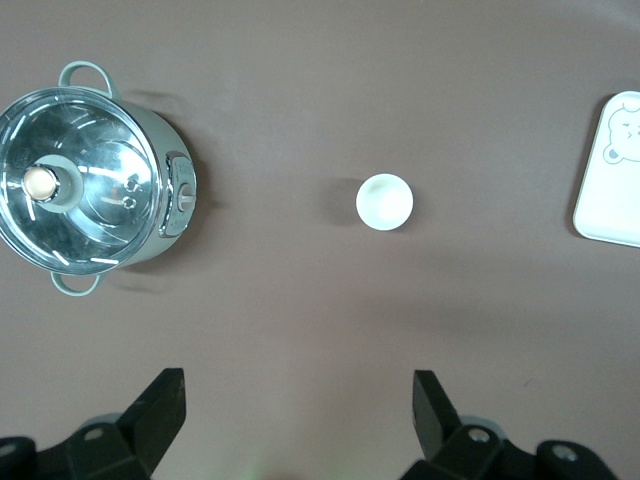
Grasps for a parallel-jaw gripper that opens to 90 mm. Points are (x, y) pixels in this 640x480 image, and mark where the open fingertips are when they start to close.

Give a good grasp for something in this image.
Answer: [[372, 230], [392, 171]]

